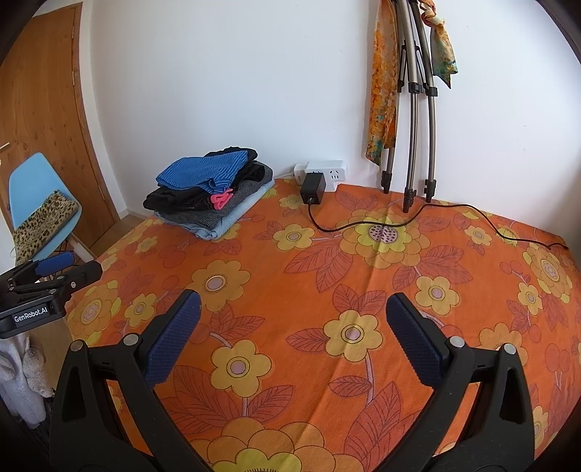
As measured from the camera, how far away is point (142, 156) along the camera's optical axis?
3.094 ft

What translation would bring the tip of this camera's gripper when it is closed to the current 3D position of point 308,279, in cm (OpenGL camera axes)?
(2.1, -3.4, -18.0)

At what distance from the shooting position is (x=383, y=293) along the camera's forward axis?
0.270m

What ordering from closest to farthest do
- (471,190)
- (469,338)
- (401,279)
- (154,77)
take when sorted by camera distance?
(469,338), (401,279), (471,190), (154,77)

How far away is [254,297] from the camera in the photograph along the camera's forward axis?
290 millimetres

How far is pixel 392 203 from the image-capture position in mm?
453

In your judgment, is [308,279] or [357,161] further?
[357,161]

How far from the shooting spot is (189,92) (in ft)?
1.957

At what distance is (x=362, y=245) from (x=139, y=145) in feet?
3.807

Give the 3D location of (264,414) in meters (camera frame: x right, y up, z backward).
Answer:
(-0.027, -0.179, -0.160)

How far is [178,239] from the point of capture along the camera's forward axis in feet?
1.443

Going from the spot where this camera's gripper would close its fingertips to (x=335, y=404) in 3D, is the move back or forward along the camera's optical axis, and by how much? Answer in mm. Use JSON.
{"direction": "forward", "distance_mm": 34}

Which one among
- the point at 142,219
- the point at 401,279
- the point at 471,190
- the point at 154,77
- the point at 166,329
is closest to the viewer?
the point at 166,329

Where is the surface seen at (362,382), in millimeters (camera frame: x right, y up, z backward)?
(71, -155, -178)

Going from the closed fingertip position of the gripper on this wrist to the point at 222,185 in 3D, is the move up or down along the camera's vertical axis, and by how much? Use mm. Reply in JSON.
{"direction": "up", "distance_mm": 116}

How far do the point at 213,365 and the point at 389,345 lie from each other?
0.655ft

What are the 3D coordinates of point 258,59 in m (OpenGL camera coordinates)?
(-0.086, 0.436, -0.448)

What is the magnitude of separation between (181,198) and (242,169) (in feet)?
0.521

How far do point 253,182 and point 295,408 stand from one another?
43.7 centimetres

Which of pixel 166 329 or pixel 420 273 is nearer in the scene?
pixel 166 329

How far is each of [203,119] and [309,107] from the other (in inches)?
14.83

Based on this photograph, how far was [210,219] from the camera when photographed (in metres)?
0.398

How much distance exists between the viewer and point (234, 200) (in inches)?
17.54

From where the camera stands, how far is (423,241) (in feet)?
1.125

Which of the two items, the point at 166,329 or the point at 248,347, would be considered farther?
the point at 248,347

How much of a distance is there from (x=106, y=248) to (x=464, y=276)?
174.8 centimetres

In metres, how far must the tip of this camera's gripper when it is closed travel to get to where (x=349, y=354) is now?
0.140
